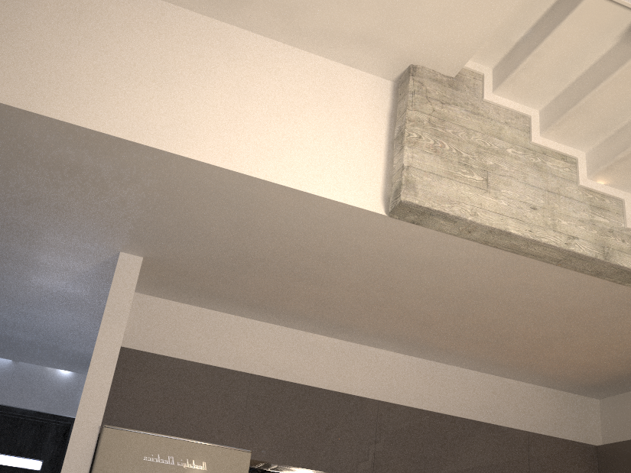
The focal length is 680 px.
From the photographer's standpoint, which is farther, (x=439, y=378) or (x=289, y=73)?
(x=439, y=378)

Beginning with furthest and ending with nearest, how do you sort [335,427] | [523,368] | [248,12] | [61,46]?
[523,368], [335,427], [248,12], [61,46]

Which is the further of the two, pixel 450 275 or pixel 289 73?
pixel 450 275

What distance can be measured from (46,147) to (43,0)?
0.67 metres

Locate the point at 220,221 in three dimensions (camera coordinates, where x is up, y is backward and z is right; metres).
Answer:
(0.08, -3.57, -0.50)

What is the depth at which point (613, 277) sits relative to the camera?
3.60 meters

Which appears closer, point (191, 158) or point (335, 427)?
point (191, 158)

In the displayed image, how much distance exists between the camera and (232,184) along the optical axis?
3217mm

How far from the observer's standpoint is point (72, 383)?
687 cm

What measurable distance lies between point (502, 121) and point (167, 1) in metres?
1.81

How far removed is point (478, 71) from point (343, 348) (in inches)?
90.5

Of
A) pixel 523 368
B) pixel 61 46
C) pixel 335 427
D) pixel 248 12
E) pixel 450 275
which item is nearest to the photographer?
pixel 61 46

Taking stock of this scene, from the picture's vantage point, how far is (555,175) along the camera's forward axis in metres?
3.56

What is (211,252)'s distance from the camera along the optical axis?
3.93 meters

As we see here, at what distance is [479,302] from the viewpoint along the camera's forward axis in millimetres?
4114

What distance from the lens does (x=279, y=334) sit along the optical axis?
4.89 meters

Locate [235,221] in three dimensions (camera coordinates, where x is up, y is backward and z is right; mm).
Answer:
(79, -3544, -419)

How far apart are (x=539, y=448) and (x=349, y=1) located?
11.3ft

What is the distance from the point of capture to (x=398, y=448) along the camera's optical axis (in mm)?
4476

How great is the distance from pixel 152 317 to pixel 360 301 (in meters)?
1.44

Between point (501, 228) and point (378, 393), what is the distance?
6.94 ft

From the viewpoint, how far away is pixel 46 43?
3036 millimetres

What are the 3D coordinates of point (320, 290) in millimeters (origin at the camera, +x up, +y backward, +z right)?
(-342, -4244, 29)
